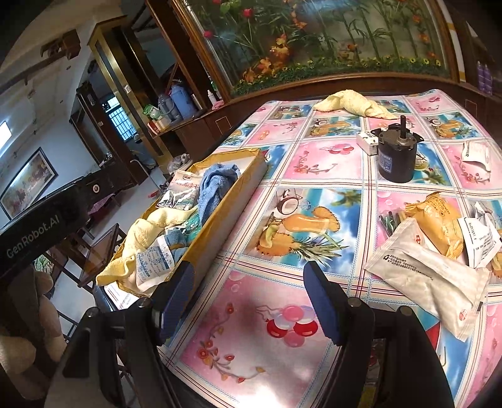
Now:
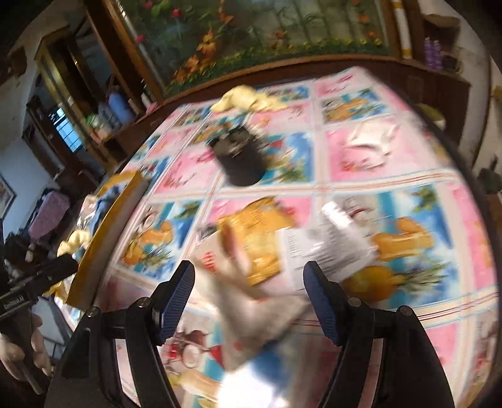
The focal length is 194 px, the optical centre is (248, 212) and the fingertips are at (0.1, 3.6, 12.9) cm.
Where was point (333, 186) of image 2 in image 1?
[465, 192]
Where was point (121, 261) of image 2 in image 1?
[252, 252]
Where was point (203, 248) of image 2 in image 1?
[409, 232]
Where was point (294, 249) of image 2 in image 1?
[474, 233]
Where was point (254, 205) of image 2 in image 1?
[434, 196]
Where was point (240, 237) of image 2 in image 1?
[438, 222]
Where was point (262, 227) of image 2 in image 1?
[449, 215]
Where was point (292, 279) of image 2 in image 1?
[474, 258]
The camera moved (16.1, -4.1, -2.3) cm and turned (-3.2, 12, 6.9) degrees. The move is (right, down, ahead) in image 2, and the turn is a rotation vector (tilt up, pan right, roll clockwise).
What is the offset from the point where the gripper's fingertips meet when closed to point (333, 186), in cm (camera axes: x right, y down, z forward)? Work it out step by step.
In image 1: (465, 192)
Lens distortion: too large to triangulate
Depth ~ 20.9 cm
Right of the camera ~ 9.8 cm
Down from the camera ~ -3.0 cm
From the fingertips = (right, down, depth) - fingertips = (9.8, -3.0, 20.9) - (0.1, 3.6, 12.9) = (9.7, -6.6, 8.0) cm
Would closing now pinch that exact spot? no
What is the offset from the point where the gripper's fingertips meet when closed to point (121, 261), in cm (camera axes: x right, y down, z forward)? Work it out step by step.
In image 1: (252, 252)
Lens distortion: too large to triangulate
Depth ~ 25.0 cm
Right of the camera ~ -20.0 cm
Down from the camera ~ 7.7 cm
From the fingertips = (right, down, depth) - fingertips = (-20.0, 7.7, 25.0) - (0.1, 3.6, 12.9) = (-20.1, 4.1, 12.1) cm
Would closing now pinch that exact spot? no
